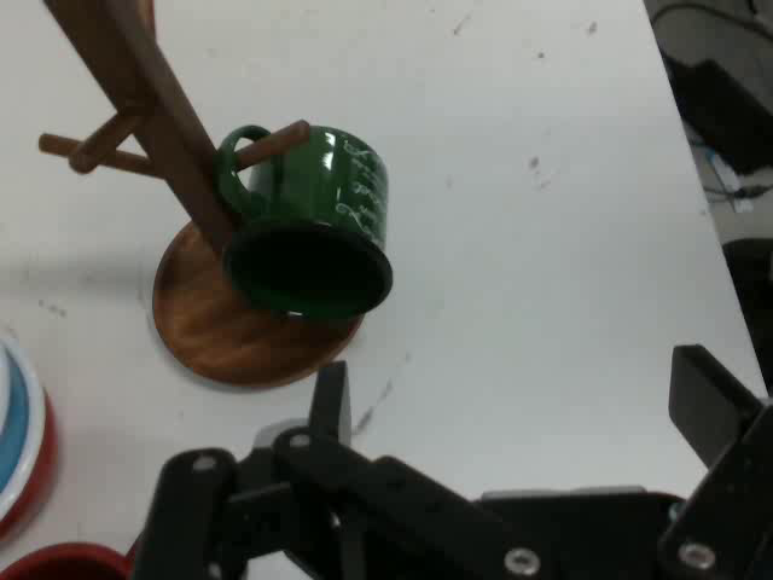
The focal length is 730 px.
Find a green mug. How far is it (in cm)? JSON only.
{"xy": [304, 254], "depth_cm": 45.1}
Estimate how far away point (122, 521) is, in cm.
42.7
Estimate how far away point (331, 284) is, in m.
0.435
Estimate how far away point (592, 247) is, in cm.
48.8
